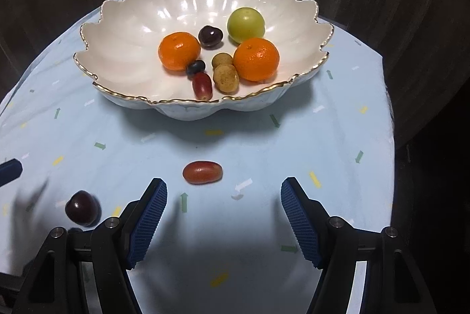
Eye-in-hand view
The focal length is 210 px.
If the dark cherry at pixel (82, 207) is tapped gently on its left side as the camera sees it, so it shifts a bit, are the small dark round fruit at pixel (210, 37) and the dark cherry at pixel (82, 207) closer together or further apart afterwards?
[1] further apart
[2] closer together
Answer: 2
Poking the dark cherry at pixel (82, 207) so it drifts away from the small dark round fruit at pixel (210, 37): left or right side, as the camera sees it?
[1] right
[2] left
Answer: 1
